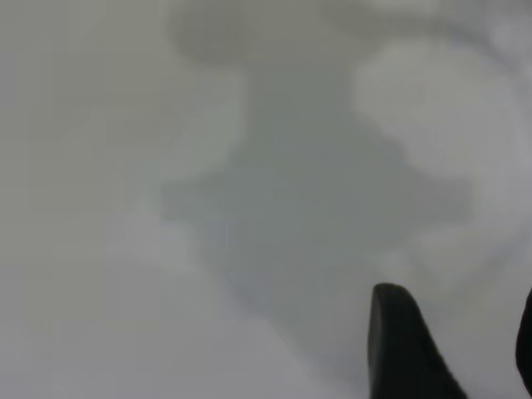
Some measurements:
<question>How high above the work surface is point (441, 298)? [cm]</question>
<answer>0.0</answer>
